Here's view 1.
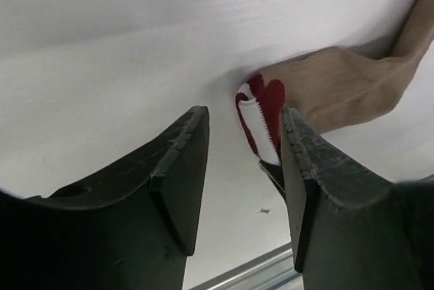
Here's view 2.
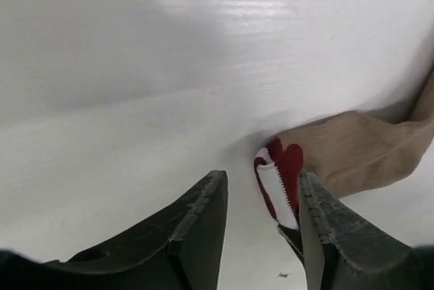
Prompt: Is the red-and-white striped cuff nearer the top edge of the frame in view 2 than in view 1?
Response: No.

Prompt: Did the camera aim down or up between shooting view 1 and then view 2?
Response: Up.

